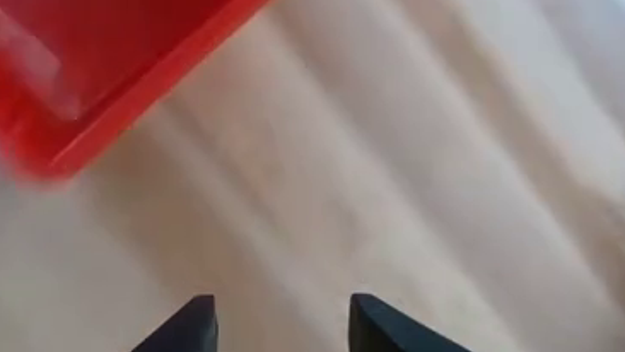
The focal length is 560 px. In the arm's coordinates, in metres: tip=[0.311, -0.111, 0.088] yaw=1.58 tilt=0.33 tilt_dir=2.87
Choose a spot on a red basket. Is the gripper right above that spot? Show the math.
Red basket: pixel (58, 11)
Going straight down, the gripper lands at: (238, 263)
Offset right in the image: about -0.063 m
Offset up in the image: about 0.089 m
Image right, in the arm's axes = (cos(yaw), sin(yaw)) = (cos(1.58), sin(1.58)) = (-0.009, 1.000)
Image up, in the arm's axes = (-sin(yaw), cos(yaw)) = (-1.000, -0.009)
Move = offset right * image right + offset up * image up = -0.063 * (-0.009, 1.000) + 0.089 * (-1.000, -0.009) = (-0.088, -0.064) m
Goal = tip + move = (0.311, -0.111) + (-0.088, -0.064) = (0.223, -0.175) m
Length of the move = sqrt((-0.088)^2 + (-0.064)^2) = 0.109 m
Lined up (within 0.02 m)? 0.109 >= 0.02, so no
